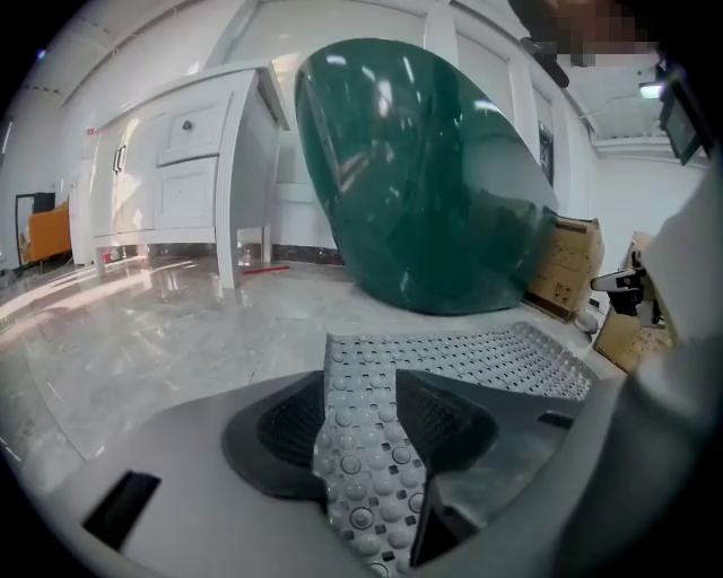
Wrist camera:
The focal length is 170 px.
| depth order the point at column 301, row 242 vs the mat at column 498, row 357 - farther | point at column 301, row 242 |
